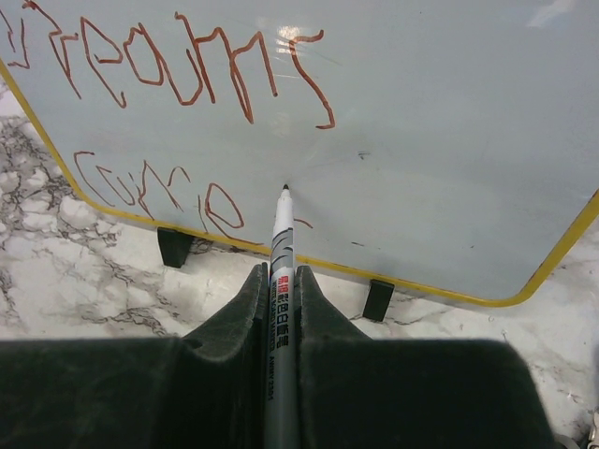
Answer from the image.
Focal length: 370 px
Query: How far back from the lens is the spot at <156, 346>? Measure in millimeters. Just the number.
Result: 38
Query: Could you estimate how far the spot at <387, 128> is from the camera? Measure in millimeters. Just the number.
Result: 158
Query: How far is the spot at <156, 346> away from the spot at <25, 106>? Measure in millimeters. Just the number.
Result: 228
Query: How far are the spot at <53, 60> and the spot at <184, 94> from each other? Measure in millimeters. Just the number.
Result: 67
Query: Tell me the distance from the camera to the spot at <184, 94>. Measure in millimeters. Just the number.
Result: 174
